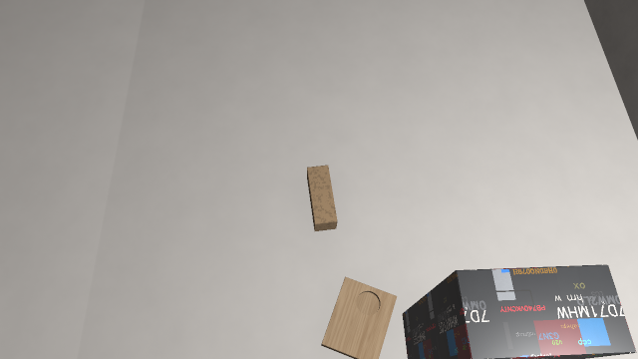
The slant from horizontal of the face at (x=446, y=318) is 90 deg.
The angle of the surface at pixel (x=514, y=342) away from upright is 90 deg.
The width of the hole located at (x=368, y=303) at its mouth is 31 mm.
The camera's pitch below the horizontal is 65 deg.
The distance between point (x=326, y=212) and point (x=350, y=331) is 158 mm.
